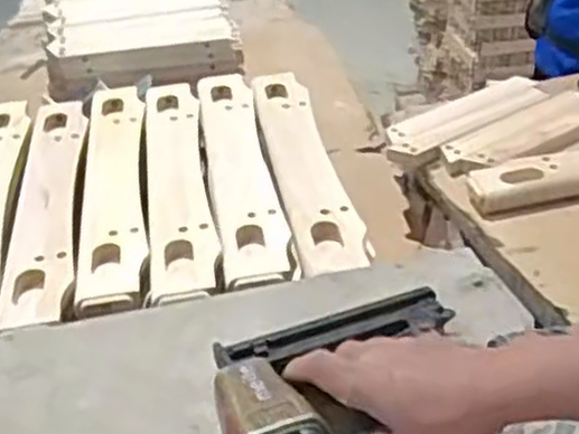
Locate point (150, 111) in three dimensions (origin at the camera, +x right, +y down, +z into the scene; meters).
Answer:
(-0.186, -0.142, 1.185)

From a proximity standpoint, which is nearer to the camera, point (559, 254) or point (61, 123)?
point (559, 254)

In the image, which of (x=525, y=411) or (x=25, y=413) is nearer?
(x=525, y=411)

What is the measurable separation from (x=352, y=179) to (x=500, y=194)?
31.6 centimetres

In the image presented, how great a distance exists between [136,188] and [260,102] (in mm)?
257

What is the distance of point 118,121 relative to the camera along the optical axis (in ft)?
3.792

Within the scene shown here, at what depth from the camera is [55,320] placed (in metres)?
0.817

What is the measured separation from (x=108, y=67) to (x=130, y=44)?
0.055 m

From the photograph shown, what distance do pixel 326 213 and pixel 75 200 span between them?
0.286 m

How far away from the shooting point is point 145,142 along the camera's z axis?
111.9cm

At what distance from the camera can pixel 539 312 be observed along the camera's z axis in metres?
1.004

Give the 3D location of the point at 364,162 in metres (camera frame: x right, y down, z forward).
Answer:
(0.123, -0.089, 1.432)

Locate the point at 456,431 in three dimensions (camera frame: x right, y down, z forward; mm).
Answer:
(101, 130, 530)

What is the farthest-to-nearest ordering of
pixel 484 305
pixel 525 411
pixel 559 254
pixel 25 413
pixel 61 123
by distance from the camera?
pixel 61 123 → pixel 559 254 → pixel 484 305 → pixel 25 413 → pixel 525 411

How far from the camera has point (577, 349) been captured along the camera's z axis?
1.629 ft

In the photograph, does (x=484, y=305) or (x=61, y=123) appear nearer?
(x=484, y=305)

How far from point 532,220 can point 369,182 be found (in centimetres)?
33.1

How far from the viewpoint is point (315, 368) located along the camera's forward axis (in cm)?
60.5

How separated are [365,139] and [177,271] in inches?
26.97

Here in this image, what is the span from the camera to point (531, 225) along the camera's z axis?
1075mm

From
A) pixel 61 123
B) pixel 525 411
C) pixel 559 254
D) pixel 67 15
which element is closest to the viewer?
pixel 525 411

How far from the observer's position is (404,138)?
48.42 inches

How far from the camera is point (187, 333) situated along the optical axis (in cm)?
75.6
